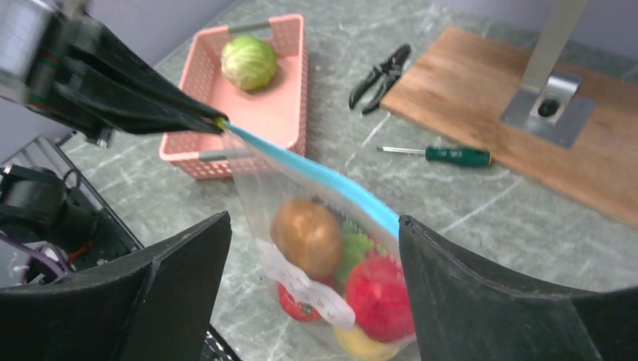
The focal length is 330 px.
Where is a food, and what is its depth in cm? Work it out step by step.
Pixel: (249, 56)
Edges: (228, 42), (268, 82)
Size in the image = √((268 - 228)² + (82 - 42)²) = 57 px
Physical size ≈ 9.5 cm
Depth = focal length × physical size / size in the image = 330 × 9.5 / 57 = 55.0 cm
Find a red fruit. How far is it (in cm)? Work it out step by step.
Pixel: (378, 298)
Edges: (367, 259), (388, 342)
Size in the image = √((388 - 367)² + (342 - 259)²) = 86 px
Physical size ≈ 6.7 cm
Depth = focal length × physical size / size in the image = 330 × 6.7 / 86 = 25.7 cm
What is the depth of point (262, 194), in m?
0.32
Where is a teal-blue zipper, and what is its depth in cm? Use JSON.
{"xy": [322, 174], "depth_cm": 23.5}
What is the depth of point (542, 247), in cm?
39.8
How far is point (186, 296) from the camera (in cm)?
10.3
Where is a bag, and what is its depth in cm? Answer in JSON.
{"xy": [324, 229], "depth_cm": 29.0}
